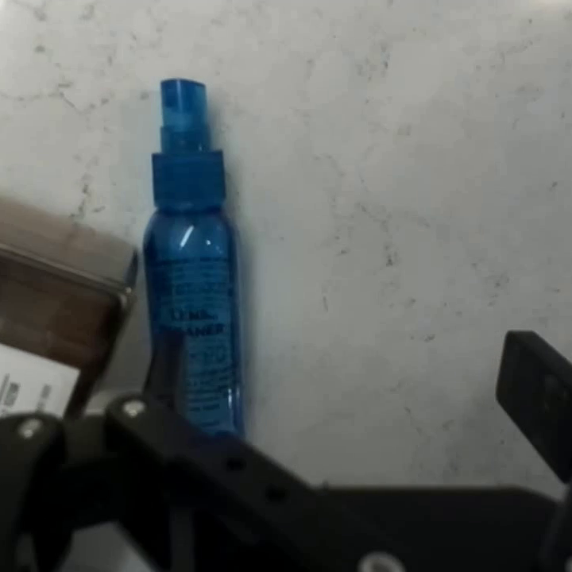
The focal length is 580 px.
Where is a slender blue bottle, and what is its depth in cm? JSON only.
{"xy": [190, 249], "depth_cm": 18.5}
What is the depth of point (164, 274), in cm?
18.7
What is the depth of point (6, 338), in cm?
13.6
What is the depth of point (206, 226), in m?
0.186
